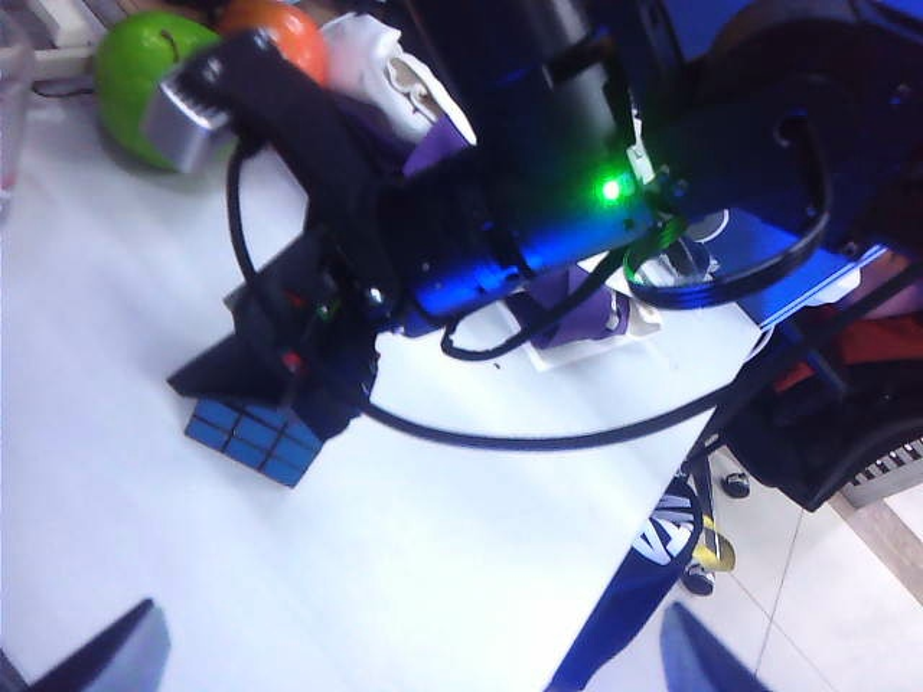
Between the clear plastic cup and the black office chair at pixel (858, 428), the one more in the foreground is the clear plastic cup.
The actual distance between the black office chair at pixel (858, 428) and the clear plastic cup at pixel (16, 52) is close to 1272 mm.
